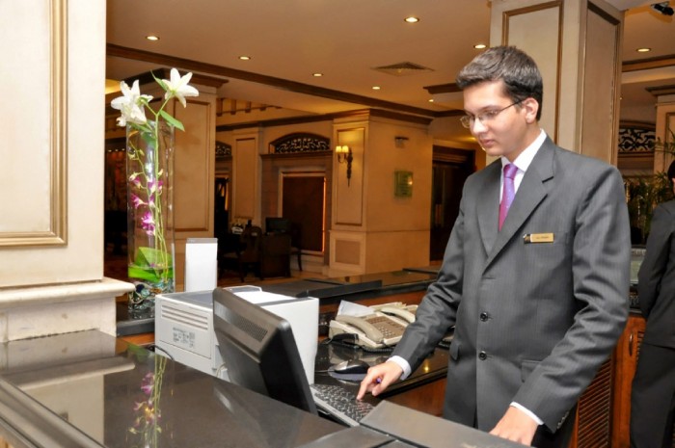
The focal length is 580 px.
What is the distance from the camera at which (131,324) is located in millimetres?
1905

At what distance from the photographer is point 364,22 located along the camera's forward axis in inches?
215

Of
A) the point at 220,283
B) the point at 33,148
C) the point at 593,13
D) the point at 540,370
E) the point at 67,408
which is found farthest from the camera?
the point at 220,283

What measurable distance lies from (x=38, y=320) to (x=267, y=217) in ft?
35.2

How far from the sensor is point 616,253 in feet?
4.33

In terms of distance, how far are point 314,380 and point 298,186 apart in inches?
408

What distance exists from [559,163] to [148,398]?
1.11m

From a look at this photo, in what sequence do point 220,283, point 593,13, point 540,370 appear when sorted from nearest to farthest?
point 540,370 < point 593,13 < point 220,283

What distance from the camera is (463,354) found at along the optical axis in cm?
157

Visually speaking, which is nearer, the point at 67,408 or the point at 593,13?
the point at 67,408

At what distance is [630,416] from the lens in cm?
310

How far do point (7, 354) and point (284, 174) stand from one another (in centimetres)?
1099

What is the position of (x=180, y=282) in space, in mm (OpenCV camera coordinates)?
(-2163, 812, 7957)

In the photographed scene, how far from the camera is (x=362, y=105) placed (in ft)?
32.1

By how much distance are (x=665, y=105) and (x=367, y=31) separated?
467 cm

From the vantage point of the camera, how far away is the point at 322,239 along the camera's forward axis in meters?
11.7

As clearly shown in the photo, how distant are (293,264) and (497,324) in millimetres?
10673

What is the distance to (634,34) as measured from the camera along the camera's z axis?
5.67 meters

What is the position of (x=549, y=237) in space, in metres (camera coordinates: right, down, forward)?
(0.51, 0.03, 1.40)

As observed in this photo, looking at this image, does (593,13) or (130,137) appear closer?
(130,137)

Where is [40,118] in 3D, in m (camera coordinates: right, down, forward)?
(-0.79, -0.28, 1.54)

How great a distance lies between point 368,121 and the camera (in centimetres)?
1034
